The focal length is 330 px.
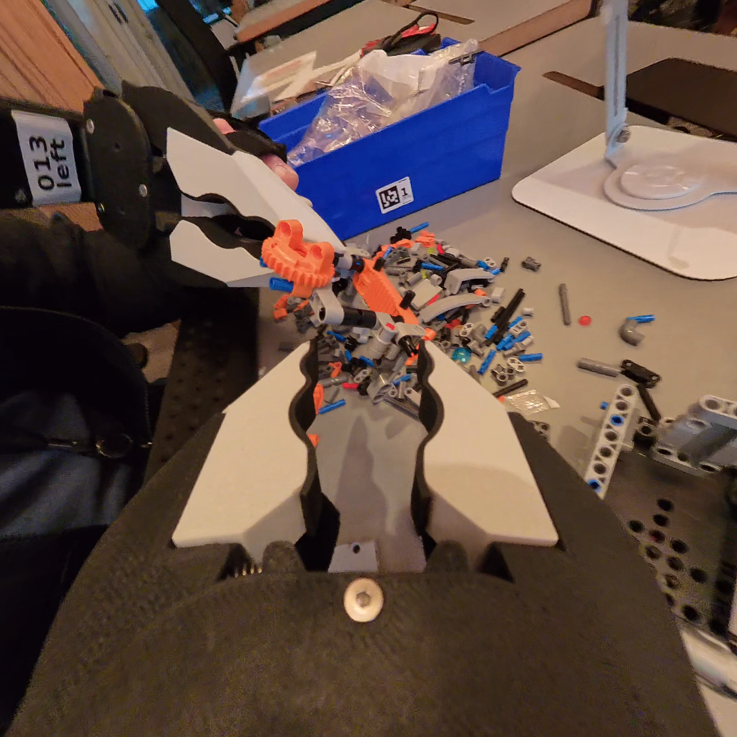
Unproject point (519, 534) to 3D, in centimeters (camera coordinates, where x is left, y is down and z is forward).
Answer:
(-2.9, 3.2, 6.2)

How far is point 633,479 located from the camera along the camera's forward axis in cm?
16.8

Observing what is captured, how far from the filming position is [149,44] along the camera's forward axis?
4025 millimetres

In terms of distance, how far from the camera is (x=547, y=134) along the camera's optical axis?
42.8 centimetres

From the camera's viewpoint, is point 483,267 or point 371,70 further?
point 371,70

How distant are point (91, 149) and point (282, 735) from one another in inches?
10.10

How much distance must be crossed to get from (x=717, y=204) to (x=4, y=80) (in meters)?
0.87

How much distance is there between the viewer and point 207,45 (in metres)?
1.64

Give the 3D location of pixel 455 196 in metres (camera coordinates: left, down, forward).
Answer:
(-0.108, -0.213, 0.410)

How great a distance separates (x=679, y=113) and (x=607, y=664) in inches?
22.02

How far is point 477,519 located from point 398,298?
0.10 m

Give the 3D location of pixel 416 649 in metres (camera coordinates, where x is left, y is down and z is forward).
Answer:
(-0.007, 0.038, 0.044)

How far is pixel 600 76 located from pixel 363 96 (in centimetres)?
34.9

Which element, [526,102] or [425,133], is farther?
[526,102]

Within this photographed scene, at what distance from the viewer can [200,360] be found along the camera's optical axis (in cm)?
33.7

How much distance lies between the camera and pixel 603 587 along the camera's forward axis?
5.4 centimetres

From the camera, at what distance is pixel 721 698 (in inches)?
5.30

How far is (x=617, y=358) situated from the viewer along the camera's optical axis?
0.23 m

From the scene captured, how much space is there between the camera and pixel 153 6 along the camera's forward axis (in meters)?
4.12

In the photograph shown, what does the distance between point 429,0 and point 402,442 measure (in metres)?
1.37

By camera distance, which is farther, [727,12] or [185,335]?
[727,12]

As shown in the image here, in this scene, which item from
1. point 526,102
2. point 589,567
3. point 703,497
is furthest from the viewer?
point 526,102

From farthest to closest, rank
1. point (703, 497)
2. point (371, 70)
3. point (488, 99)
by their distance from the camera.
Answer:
point (371, 70) → point (488, 99) → point (703, 497)
